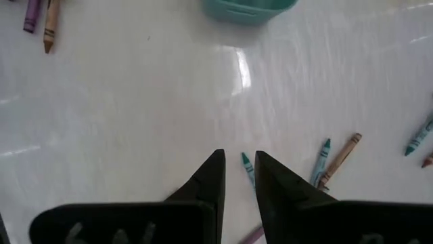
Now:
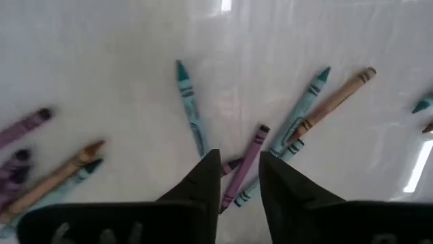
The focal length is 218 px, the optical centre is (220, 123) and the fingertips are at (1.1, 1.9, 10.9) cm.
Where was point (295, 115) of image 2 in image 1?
[317, 171]
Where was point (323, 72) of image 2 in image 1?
[326, 142]
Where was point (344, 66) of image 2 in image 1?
[340, 135]
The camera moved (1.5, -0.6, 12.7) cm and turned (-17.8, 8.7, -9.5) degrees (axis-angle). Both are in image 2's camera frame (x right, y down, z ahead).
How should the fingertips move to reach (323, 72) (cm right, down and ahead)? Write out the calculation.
Same point in image 1: (326, 142)
Lens distortion: small
Corrected for the turn = (326, 142) rotated by (17.8, -8.7, 9.5) degrees = (290, 88)
Parallax in x = 290 - 323 = -33 px
Pixels from centre = 290 - 220 = 70 px
Depth = (focal length × move right - pixels from centre × move ahead) / parallax = (218 × 1.5 - 70 × 12.7) / (-33) = (327 - 889) / (-33) = -562 / (-33) = 17.0 cm
Right of the camera = (x - centre x) × depth / focal length = (323 - 220) × 17.0 / 218 = 8.0 cm
Down from the camera = (y - centre y) × depth / focal length = (72 - 123) × 17.0 / 218 = -4.0 cm
From the fingertips = (right, down, depth) - fingertips = (8.0, -4.0, 17.0) - (1.1, 1.9, 10.9) = (6.9, -5.9, 6.1) cm
Would the fingertips close on that exact spot? no
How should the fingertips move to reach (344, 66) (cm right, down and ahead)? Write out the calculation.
Same point in image 1: (340, 135)
Lens distortion: small
Corrected for the turn = (340, 135) rotated by (17.8, -8.7, 9.5) degrees = (304, 84)
Parallax in x = 304 - 344 = -40 px
Pixels from centre = 304 - 220 = 84 px
Depth = (focal length × move right - pixels from centre × move ahead) / parallax = (218 × 1.5 - 84 × 12.7) / (-40) = (327 - 1066.8) / (-40) = -739.8 / (-40) = 18.5 cm
Right of the camera = (x - centre x) × depth / focal length = (344 - 220) × 18.5 / 218 = 10.5 cm
Down from the camera = (y - centre y) × depth / focal length = (66 - 123) × 18.5 / 218 = -4.8 cm
From the fingertips = (right, down, depth) - fingertips = (10.5, -4.8, 18.5) - (1.1, 1.9, 10.9) = (9.4, -6.7, 7.6) cm
Would the fingertips close on that exact spot? no
